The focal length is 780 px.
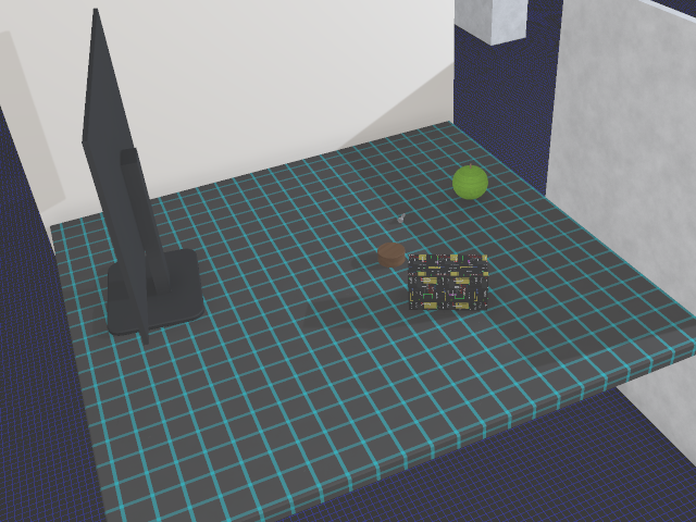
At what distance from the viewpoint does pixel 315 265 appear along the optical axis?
1.465 m

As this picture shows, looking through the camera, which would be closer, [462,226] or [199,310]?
[199,310]

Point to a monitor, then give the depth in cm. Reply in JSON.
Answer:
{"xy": [132, 214], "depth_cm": 127.7}

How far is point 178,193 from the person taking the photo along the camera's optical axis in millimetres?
1722

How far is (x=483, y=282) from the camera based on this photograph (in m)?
1.289

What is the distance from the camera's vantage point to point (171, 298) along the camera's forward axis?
1.400 meters

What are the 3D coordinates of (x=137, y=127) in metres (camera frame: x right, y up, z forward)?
(-0.437, 0.277, 1.610)

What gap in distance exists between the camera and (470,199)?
63.02 inches

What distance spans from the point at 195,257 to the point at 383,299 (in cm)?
38.8

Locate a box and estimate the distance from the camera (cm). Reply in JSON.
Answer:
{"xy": [448, 282], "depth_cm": 129.7}

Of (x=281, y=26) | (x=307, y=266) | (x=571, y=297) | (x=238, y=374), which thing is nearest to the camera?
(x=238, y=374)

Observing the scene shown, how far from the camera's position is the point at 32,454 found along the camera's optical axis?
82.97 inches

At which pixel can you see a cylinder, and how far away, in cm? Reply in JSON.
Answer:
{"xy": [390, 255], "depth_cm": 143.8}

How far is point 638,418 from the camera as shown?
6.744 ft

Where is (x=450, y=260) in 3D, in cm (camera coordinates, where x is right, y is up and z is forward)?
(17.5, 0.1, 132.3)

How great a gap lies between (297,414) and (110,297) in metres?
0.467

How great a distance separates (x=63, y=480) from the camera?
6.651 ft

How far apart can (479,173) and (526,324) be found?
0.403 metres

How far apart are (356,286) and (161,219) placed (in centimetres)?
49.0

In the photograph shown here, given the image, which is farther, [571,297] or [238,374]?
[571,297]
